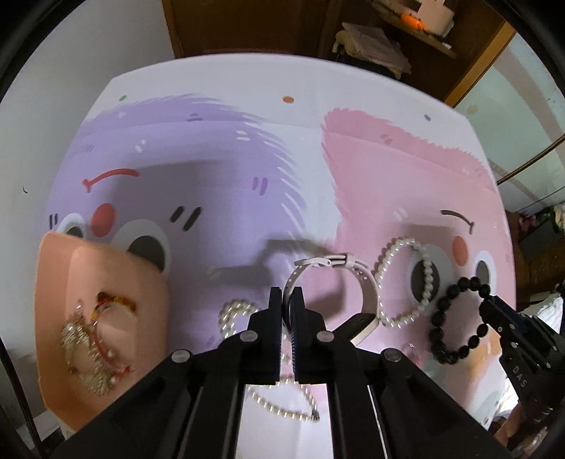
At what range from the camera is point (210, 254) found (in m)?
0.157

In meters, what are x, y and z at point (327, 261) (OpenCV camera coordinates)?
(0.030, 0.014, 0.137)

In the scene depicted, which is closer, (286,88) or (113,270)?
(113,270)

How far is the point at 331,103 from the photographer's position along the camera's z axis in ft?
0.686

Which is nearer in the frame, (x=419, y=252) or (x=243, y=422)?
(x=243, y=422)

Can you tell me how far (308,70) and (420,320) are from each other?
320mm

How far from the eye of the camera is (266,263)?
159mm

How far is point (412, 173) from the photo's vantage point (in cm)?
19.7

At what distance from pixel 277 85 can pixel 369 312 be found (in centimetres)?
25.2

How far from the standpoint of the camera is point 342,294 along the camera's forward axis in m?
0.159

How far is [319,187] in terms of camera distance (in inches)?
7.05

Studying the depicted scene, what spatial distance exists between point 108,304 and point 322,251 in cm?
18.1

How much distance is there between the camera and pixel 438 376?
0.145m

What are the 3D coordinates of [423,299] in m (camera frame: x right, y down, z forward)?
(0.129, 0.054, 0.162)

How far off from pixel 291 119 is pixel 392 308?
20.1cm

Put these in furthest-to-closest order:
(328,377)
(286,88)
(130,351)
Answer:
(286,88), (130,351), (328,377)

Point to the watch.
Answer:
[353, 278]

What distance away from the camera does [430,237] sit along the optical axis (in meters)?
0.180
